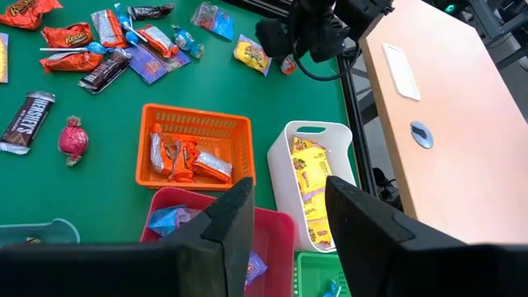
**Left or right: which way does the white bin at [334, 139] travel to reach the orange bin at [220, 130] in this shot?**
Left

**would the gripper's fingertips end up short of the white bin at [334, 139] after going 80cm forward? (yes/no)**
No

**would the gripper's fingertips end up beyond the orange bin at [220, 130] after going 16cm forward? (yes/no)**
No

